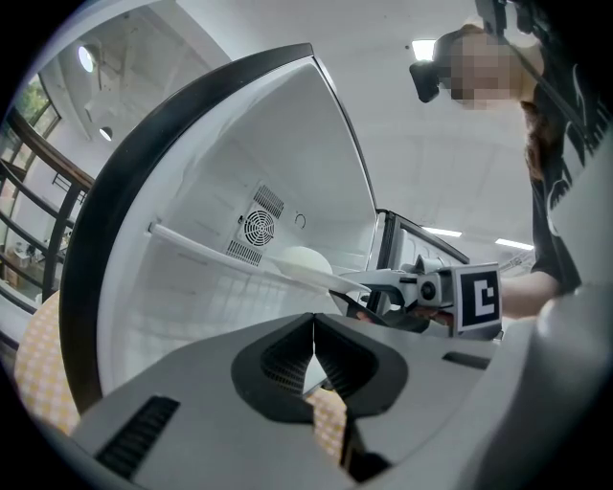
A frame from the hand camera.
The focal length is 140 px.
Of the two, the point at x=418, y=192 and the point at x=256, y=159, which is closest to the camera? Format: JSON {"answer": "point at x=256, y=159"}
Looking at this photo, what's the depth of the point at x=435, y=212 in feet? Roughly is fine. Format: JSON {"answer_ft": 9}
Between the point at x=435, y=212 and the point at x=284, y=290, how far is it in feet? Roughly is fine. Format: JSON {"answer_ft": 13}
